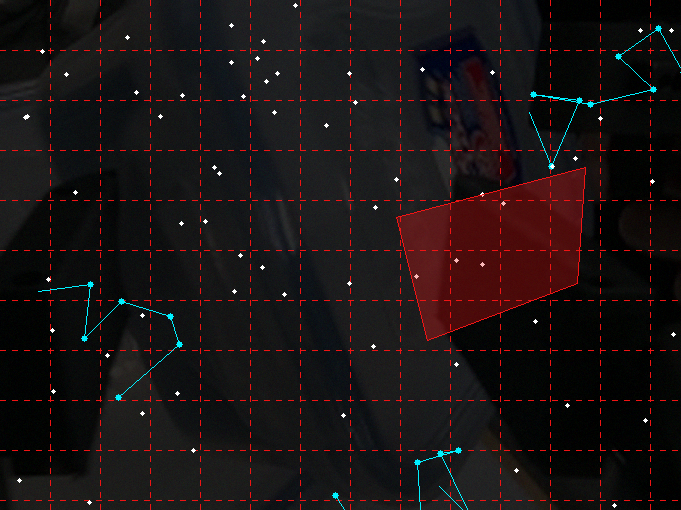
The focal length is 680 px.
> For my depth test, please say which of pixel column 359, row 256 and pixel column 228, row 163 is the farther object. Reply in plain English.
Of pixel column 359, row 256 and pixel column 228, row 163, the one farther from the camera is pixel column 359, row 256.
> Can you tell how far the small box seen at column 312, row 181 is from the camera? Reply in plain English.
The camera is separated from the small box seen at column 312, row 181 by 13.0 centimetres.
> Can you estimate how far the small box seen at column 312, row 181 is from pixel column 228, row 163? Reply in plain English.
Measured in 3D, the distance from pixel column 228, row 163 to the small box seen at column 312, row 181 is 2.0 centimetres.
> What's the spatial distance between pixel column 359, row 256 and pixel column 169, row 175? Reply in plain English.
The actual distance between pixel column 359, row 256 and pixel column 169, row 175 is close to 4.3 centimetres.
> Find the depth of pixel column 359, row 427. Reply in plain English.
Pixel column 359, row 427 lies at roughly 13.5 centimetres from the camera.
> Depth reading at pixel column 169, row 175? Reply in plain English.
Seen from the camera, pixel column 169, row 175 lies at a depth of 12.1 centimetres.
